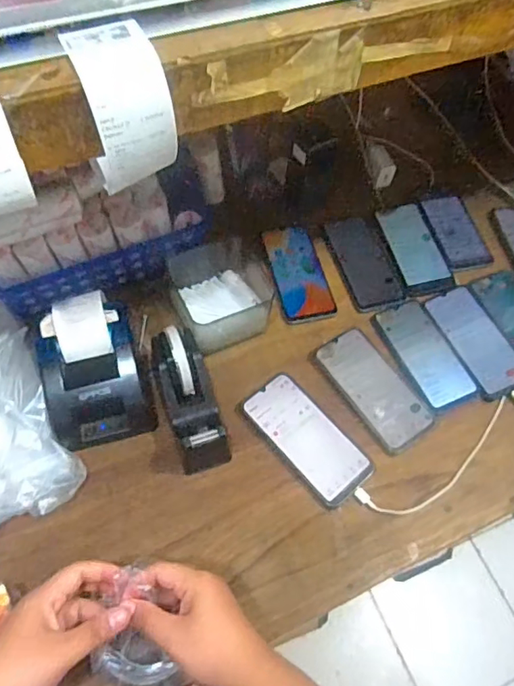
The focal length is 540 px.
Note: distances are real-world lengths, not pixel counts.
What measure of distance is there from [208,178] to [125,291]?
0.21m

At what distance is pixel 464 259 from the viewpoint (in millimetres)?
814

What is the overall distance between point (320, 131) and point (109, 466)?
0.62 m

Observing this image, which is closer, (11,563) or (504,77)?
(11,563)

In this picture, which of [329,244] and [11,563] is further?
[329,244]

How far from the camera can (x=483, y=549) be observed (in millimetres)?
1347

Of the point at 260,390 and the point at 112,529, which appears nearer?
the point at 112,529

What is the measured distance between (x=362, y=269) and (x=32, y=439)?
50.0 cm

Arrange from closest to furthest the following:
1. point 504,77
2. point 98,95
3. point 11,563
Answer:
point 98,95
point 11,563
point 504,77

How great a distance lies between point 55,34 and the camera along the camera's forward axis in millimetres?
377

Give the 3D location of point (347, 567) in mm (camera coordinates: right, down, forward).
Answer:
(99, 245, 587)

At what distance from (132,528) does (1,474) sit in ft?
0.51

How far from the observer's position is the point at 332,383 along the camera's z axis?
2.301 ft

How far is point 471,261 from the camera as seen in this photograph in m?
0.81

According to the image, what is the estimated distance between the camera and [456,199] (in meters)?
0.87

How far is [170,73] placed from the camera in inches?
15.08

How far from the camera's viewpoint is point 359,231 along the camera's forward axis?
2.720 feet

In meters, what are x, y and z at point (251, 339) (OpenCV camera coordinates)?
(-0.007, -0.005, 0.722)

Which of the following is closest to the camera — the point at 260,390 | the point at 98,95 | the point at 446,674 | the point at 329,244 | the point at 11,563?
the point at 98,95

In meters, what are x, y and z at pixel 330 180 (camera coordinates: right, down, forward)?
(0.118, -0.261, 0.864)

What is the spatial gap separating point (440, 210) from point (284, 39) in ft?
1.70

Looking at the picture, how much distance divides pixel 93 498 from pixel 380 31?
547 millimetres

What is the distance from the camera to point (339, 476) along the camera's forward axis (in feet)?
2.09
